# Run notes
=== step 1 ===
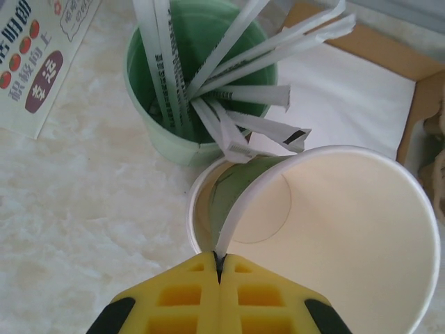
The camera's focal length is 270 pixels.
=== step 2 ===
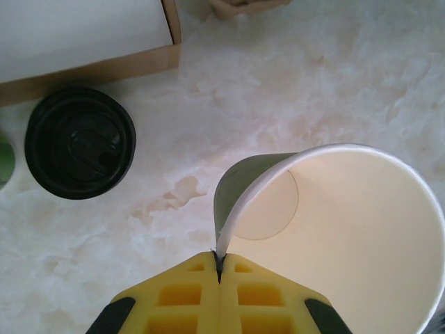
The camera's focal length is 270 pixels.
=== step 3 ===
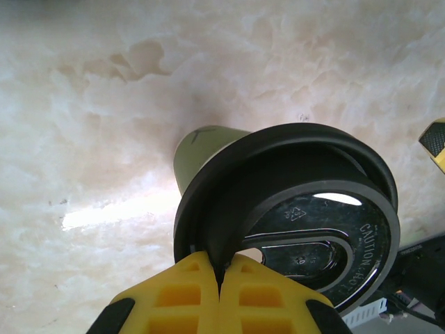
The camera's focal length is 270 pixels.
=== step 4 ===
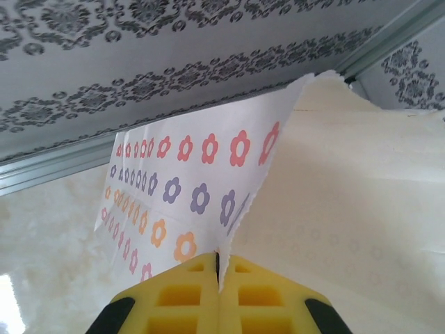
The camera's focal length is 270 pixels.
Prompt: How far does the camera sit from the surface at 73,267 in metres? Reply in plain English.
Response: Roughly 0.333 m from the viewpoint.

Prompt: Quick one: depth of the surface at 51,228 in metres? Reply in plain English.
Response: About 0.335 m.

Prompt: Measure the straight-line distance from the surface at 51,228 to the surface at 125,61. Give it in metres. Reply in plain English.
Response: Roughly 0.225 m in a straight line.

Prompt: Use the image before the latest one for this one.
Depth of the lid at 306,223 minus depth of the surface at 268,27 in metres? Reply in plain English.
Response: Depth difference is -0.145 m.

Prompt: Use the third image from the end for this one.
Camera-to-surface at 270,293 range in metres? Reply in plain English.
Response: 0.072 m or so.

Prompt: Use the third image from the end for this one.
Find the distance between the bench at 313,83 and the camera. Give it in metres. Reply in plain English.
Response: 0.317 m, roughly.

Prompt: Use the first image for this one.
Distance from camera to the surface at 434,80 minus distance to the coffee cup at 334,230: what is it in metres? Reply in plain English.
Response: 0.193 m behind.

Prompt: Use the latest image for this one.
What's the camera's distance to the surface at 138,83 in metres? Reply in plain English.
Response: I'd estimate 0.318 m.

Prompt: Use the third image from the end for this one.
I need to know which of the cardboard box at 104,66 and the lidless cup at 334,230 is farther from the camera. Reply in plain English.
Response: The cardboard box is farther.

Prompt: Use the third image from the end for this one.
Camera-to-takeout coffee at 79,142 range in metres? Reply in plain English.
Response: Looks like 0.252 m.

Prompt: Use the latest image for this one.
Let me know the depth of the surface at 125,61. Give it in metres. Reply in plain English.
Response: 0.265 m.

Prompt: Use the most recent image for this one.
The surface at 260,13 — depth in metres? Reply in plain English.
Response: It's roughly 0.276 m from the lens.

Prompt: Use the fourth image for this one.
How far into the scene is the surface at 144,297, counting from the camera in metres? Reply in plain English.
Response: I'd say 0.065 m.

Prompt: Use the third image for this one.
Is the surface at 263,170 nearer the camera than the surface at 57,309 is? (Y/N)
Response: Y

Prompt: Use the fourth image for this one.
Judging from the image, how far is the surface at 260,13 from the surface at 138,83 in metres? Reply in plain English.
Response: Just about 0.154 m.

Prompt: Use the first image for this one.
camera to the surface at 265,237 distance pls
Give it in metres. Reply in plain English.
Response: About 0.185 m from the camera.

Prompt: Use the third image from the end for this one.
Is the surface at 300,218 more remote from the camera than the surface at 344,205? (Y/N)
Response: Y

